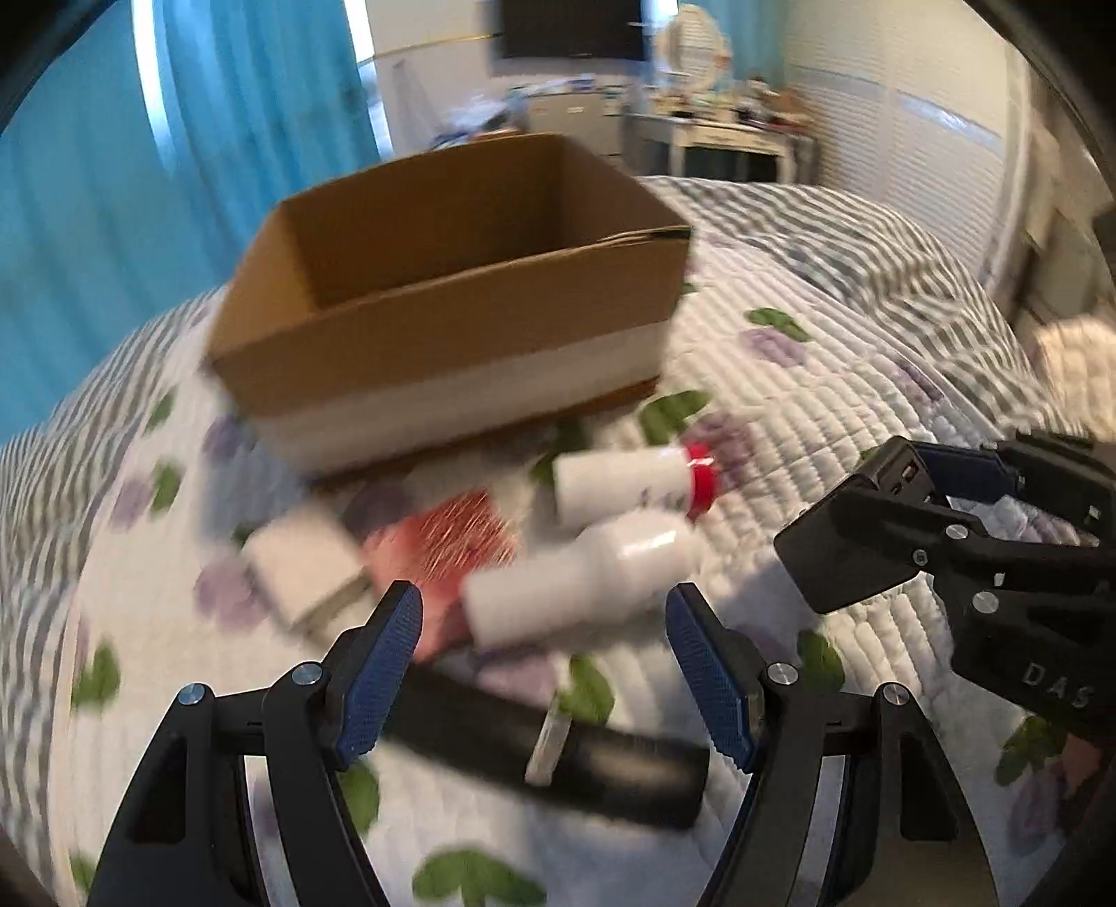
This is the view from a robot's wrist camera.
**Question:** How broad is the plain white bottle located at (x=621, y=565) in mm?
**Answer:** Roughly 35 millimetres

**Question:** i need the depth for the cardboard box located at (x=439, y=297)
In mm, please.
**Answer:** Roughly 154 millimetres

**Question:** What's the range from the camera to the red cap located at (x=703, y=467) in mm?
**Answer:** Roughly 195 millimetres

